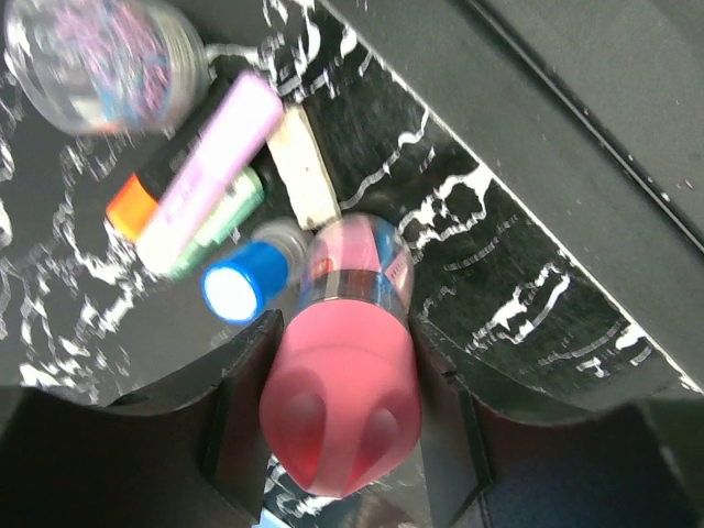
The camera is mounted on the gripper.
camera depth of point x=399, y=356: 11.4 cm
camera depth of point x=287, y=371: 10.7 cm
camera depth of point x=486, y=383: 8.7 cm
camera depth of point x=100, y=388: 31.6 cm
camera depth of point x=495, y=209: 19.9 cm
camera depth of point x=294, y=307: 24.7 cm
